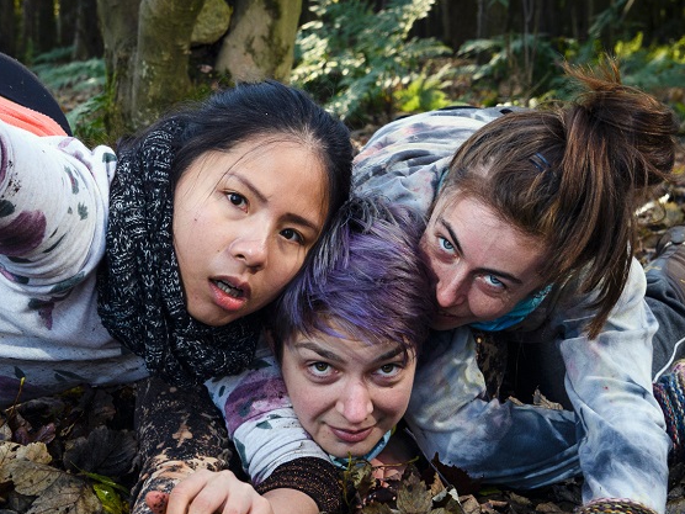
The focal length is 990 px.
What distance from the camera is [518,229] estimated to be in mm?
2700

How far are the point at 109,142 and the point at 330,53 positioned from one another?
3.27 metres

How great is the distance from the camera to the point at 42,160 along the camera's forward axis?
7.76 feet

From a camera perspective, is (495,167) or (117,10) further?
(117,10)

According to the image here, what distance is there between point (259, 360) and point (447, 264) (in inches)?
23.4

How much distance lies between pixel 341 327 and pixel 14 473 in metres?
0.96

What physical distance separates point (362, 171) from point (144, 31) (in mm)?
2399

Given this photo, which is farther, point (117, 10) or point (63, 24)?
point (63, 24)

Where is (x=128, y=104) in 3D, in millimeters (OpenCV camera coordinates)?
(-1179, -841, 5434)

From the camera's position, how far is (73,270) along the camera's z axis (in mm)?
2567

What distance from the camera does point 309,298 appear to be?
262 cm

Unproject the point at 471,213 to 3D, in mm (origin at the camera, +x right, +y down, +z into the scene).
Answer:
(350, -116, 2746)

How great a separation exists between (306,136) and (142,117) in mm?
2849

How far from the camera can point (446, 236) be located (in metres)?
2.78

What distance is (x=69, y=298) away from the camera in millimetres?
2723

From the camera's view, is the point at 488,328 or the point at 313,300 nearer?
the point at 313,300

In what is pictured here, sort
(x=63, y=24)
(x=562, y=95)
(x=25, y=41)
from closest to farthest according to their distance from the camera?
(x=562, y=95) < (x=25, y=41) < (x=63, y=24)

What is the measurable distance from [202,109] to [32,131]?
1.97 ft

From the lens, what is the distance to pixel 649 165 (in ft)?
9.50

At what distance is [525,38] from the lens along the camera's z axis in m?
9.48

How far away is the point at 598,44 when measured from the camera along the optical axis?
1010 cm

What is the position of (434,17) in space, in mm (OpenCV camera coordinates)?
(1860, -4885, 20777)

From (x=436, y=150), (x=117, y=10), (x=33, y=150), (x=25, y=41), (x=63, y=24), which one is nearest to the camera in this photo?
(x=33, y=150)
